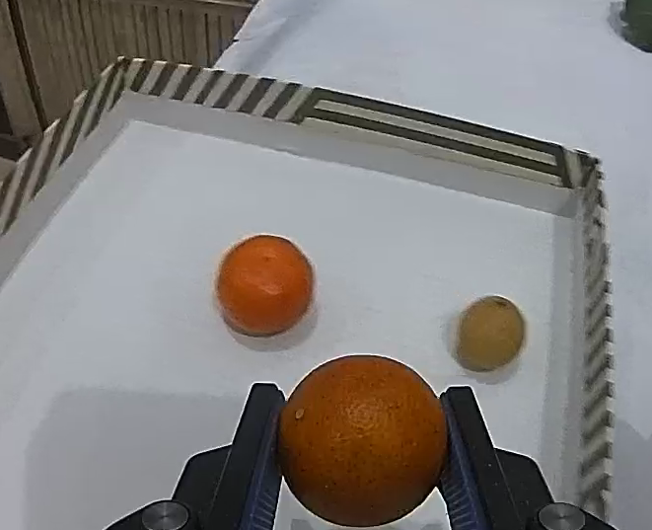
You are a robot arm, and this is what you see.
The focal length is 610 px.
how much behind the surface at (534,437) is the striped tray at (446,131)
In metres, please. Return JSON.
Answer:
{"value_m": 0.059}
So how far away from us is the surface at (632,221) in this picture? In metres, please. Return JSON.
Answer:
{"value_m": 0.267}
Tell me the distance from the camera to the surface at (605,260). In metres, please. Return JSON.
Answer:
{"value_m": 0.199}
